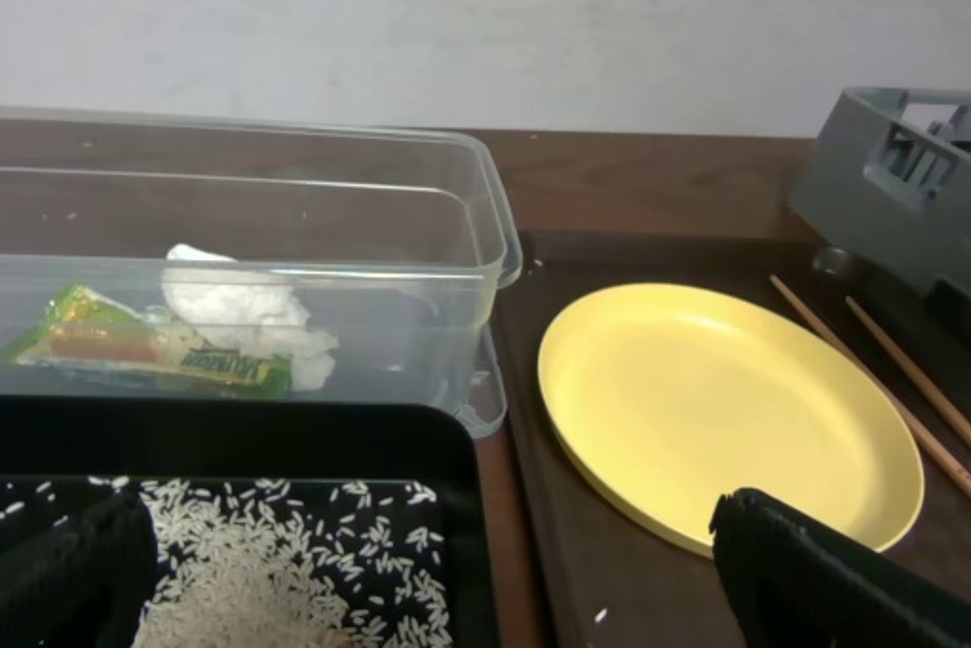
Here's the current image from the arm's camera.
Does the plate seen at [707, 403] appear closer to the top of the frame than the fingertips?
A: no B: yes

B: yes

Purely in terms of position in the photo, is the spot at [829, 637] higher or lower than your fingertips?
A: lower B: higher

A: lower

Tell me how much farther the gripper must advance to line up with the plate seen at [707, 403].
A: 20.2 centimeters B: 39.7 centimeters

A: 20.2 centimeters

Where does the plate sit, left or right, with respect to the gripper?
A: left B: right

B: right

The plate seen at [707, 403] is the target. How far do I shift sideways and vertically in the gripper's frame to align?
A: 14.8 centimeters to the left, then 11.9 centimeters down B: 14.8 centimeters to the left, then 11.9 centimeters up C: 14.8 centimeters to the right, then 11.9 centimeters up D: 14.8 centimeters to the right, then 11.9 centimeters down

D: 14.8 centimeters to the right, then 11.9 centimeters down

